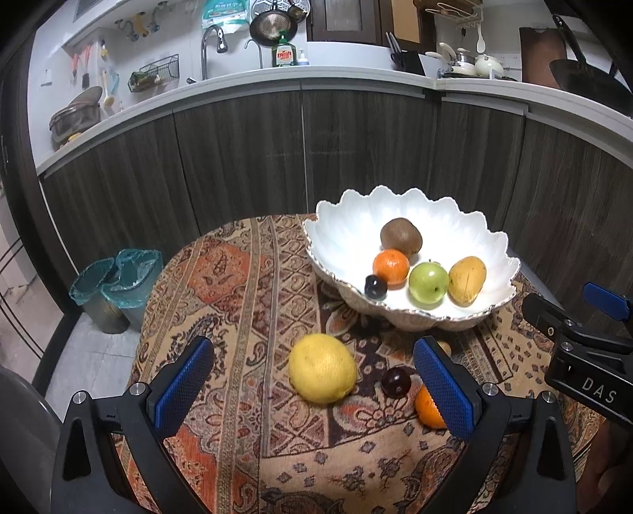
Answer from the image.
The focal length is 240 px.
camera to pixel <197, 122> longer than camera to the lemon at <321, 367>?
Yes.
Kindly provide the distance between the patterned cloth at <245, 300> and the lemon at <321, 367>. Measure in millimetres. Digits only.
152
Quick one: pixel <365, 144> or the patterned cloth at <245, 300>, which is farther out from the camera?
pixel <365, 144>
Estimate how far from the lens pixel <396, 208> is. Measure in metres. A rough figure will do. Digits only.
0.39
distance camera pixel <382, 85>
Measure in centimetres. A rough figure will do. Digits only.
56
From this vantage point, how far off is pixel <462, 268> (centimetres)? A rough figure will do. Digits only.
26
